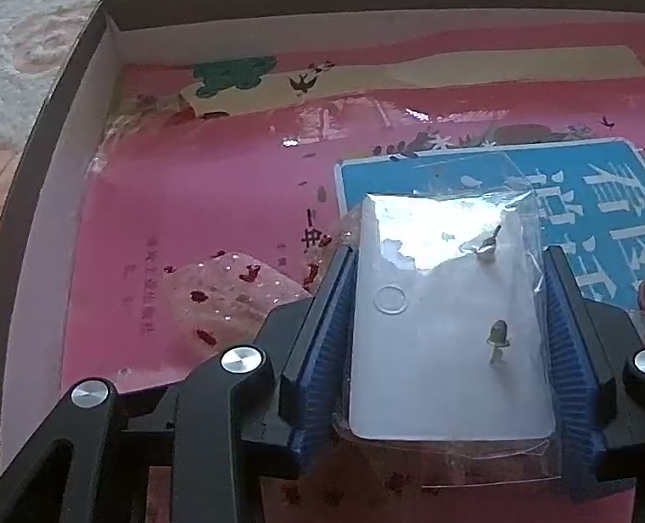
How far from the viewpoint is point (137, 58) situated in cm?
21.3

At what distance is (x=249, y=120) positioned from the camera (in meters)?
0.198

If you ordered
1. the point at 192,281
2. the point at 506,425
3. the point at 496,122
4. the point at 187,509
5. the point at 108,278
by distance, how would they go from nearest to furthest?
the point at 187,509, the point at 506,425, the point at 192,281, the point at 108,278, the point at 496,122

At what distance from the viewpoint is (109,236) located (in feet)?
0.555

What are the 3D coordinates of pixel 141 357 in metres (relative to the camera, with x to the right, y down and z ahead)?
(-0.054, 0.030, 0.147)

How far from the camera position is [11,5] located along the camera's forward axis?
0.264 meters

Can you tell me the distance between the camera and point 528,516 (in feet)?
0.377

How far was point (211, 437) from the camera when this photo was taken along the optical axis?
0.229 feet

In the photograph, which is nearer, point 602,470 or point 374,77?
point 602,470

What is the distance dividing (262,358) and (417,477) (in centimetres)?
5.4

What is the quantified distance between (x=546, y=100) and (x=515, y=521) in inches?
6.63

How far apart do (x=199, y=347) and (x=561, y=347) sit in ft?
0.265

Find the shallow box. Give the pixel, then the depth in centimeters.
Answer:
[50,105], 15.6 centimeters

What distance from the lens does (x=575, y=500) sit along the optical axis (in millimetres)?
113

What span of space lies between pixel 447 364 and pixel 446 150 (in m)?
0.105

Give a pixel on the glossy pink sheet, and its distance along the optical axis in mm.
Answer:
[211, 208], 175 mm

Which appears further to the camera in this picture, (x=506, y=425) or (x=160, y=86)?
(x=160, y=86)

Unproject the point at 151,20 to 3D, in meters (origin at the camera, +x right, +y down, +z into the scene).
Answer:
(-0.079, -0.097, 0.202)

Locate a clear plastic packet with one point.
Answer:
(439, 225)

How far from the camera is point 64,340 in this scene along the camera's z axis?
14.9 cm
